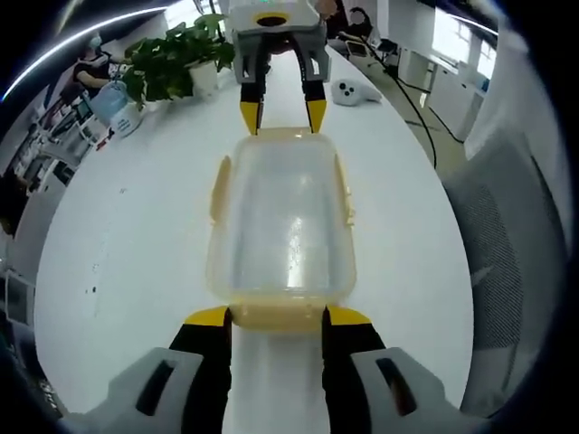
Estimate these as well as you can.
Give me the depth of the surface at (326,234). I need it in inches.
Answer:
8.1 inches, roughly.
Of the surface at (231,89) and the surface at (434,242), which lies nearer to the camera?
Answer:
Pretty sure it's the surface at (434,242).
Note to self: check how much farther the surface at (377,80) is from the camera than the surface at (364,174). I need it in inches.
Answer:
74.2 inches more distance.
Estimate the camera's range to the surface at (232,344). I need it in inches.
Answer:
The surface at (232,344) sits about 6.3 inches away.
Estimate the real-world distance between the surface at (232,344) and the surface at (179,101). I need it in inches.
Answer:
26.9 inches or so.
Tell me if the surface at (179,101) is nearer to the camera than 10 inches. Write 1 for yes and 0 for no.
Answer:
0
